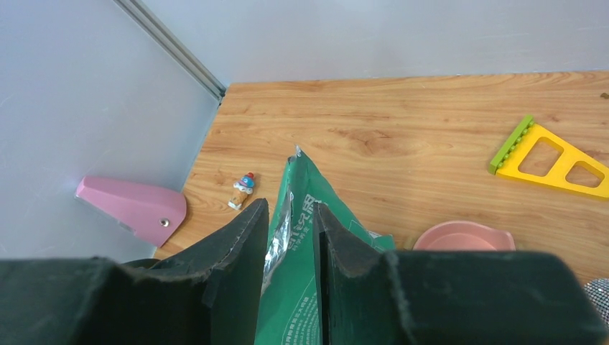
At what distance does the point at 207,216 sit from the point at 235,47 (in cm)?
38.3

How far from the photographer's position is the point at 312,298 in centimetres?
19.1

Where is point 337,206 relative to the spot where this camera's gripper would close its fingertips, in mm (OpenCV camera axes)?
(29, 5, 49)

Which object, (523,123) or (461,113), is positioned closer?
(523,123)

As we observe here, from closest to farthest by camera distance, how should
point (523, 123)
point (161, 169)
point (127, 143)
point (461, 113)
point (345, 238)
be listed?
1. point (345, 238)
2. point (523, 123)
3. point (461, 113)
4. point (127, 143)
5. point (161, 169)

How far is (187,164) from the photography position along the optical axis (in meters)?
0.815

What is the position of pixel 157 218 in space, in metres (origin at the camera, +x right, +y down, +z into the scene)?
(-0.304, 0.100, 0.648)

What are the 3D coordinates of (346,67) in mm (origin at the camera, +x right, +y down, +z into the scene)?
(95, -215, 645)

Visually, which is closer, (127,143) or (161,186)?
(127,143)

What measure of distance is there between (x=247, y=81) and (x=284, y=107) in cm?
16.5

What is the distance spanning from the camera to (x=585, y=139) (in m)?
0.437

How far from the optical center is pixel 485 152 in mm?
487

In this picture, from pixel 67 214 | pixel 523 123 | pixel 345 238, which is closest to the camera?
pixel 345 238

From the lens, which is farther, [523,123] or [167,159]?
[167,159]

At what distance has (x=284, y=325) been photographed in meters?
0.183

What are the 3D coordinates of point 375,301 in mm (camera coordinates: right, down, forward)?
(9, 15, 36)

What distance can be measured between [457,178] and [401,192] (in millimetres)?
89

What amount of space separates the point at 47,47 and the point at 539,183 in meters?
0.820

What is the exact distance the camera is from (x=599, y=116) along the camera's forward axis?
44.2 centimetres

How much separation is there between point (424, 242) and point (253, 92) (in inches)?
21.75

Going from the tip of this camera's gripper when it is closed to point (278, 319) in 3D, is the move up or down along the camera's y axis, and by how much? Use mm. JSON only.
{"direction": "down", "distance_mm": 69}

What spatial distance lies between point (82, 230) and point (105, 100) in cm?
26.5

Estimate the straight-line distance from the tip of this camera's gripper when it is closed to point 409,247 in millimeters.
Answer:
382

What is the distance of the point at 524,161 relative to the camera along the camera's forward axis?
45.5 cm

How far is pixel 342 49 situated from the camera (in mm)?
599

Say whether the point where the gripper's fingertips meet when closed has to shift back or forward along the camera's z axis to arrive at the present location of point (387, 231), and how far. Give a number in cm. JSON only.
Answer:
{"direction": "forward", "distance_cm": 35.1}

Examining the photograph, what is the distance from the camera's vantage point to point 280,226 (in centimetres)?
16.7
